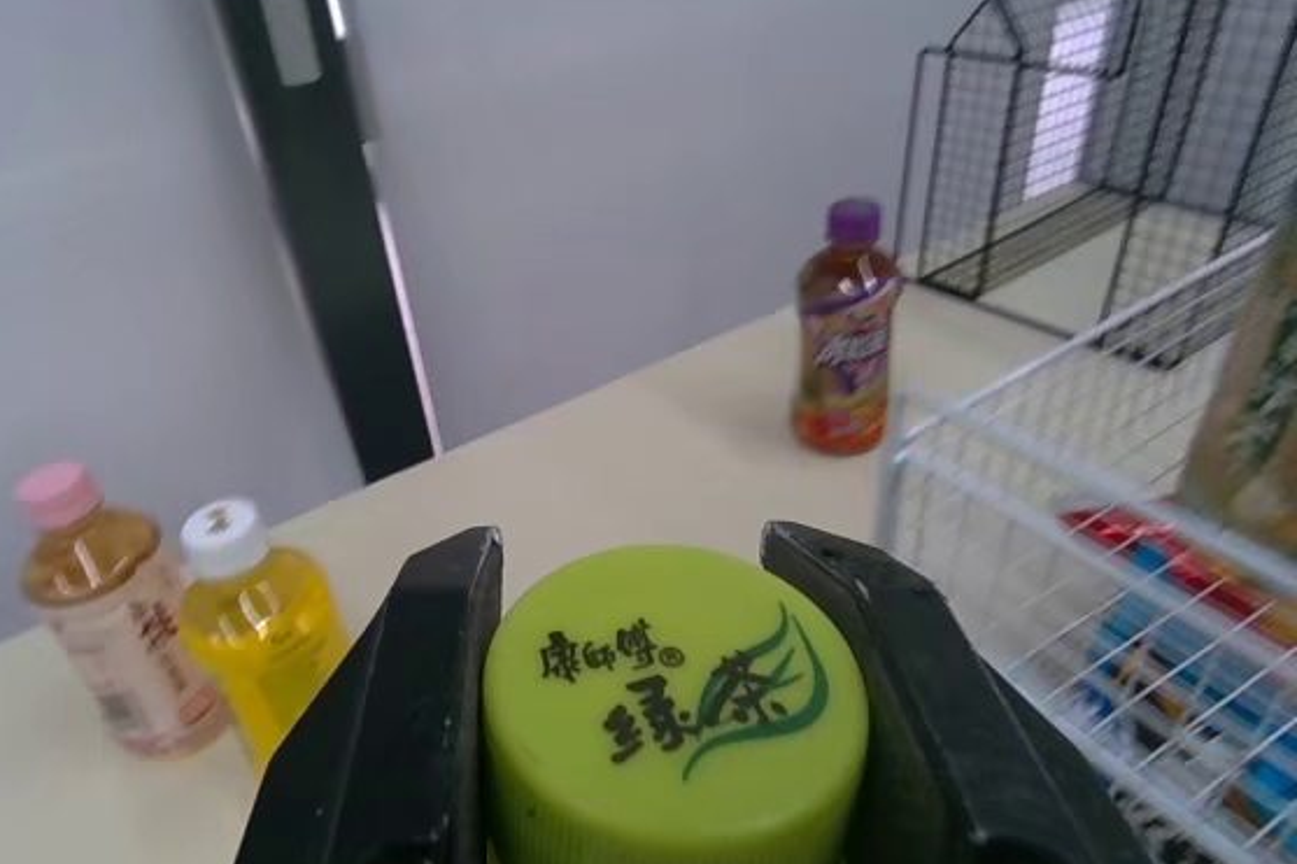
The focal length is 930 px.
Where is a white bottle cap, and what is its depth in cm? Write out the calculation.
Pixel: (222, 539)
Edge pixels: (187, 553), (263, 524)
Span in the image = sqrt((263 - 187)^2 + (553 - 524)^2) = 81 px
Physical span ≈ 2.9 cm
Distance = focal length * physical span / span in the image = 930 * 2.9 / 81 = 33.3 cm
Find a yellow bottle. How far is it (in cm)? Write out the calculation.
Pixel: (259, 615)
Edge pixels: (196, 658), (327, 582)
Span in the image = sqrt((327 - 196)^2 + (658 - 582)^2) = 151 px
Physical span ≈ 5.6 cm
Distance = focal length * physical span / span in the image = 930 * 5.6 / 151 = 34.5 cm
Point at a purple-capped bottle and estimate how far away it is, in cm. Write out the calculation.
Pixel: (848, 282)
Edge pixels: (840, 453), (854, 200)
Span in the image = sqrt((854 - 840)^2 + (453 - 200)^2) = 253 px
Physical span ≈ 15.2 cm
Distance = focal length * physical span / span in the image = 930 * 15.2 / 253 = 55.9 cm
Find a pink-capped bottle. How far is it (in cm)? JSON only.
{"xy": [103, 581], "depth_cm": 38.4}
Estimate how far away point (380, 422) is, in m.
0.783
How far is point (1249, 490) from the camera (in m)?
0.245
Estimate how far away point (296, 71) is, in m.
0.600
